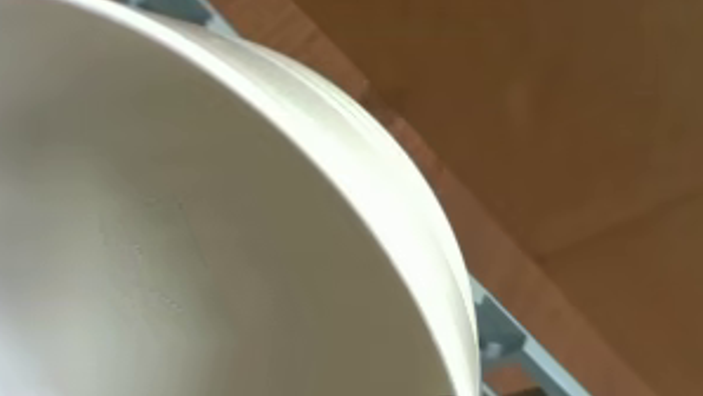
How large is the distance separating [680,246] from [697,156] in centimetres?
7.0

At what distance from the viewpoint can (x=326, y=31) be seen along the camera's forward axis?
19.05 inches

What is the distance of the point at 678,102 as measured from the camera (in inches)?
16.17

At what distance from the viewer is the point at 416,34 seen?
45.8 cm

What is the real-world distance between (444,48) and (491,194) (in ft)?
0.353

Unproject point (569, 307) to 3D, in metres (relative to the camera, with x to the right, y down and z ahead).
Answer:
(0.155, 0.078, 0.530)

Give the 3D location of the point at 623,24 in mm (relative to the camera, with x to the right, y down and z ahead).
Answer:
(149, -95, 398)

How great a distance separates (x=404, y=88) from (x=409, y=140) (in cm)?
3.4

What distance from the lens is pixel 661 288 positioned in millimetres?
494

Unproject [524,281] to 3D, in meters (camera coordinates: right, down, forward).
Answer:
(0.119, 0.057, 0.513)

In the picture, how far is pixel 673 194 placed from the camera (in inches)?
17.59

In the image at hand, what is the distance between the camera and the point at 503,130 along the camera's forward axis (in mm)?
472

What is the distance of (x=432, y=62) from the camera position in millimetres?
464

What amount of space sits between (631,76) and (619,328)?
0.204 metres

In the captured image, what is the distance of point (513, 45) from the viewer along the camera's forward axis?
0.434 meters

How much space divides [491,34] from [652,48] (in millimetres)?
92

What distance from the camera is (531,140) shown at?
46.8 cm

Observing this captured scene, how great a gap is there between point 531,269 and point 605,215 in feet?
0.228
